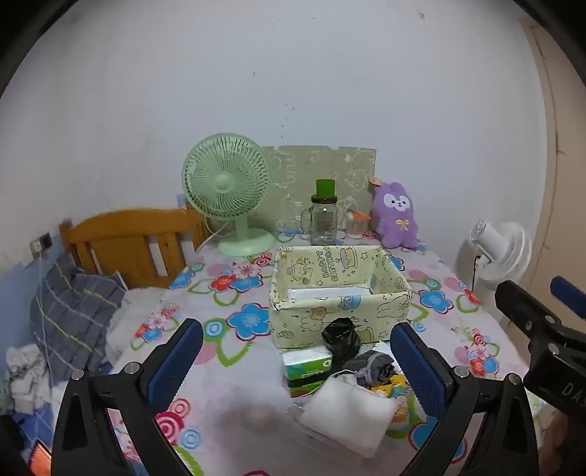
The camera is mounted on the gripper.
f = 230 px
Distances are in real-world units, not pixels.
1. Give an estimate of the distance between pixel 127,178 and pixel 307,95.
The vector from pixel 127,178 to pixel 307,95 has a length of 72.7cm.
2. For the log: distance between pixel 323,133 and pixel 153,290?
The 3D distance between pixel 323,133 and pixel 153,290 comes to 71.1cm.
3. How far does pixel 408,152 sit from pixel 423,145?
The real-world distance between pixel 423,145 and pixel 408,152 is approximately 7.0cm.
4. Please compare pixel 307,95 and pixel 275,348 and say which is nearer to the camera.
From the camera's viewpoint, the closer of pixel 307,95 and pixel 275,348 is pixel 275,348.
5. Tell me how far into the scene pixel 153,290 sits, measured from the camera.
By my estimate, pixel 153,290 is 58.4cm from the camera.
